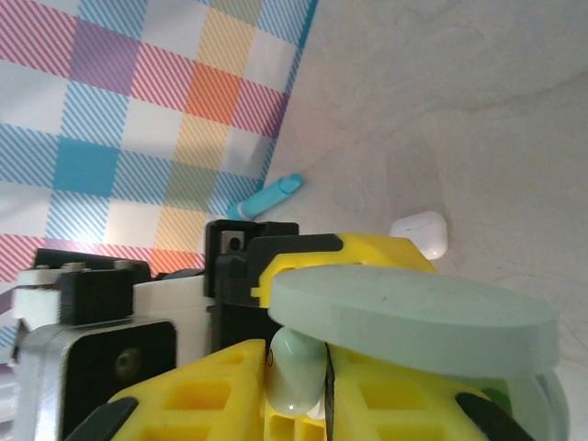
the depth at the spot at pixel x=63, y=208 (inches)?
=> 23.4 in
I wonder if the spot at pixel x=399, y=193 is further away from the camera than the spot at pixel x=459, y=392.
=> Yes
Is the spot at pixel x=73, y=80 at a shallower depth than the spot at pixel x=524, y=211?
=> No
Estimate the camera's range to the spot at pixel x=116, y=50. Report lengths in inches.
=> 21.8 in
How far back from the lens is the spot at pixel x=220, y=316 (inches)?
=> 5.6 in
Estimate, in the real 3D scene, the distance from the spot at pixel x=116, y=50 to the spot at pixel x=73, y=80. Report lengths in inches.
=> 3.1 in
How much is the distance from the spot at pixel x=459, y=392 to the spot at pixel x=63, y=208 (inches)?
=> 26.4 in
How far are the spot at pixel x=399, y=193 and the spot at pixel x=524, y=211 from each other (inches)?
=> 5.2 in
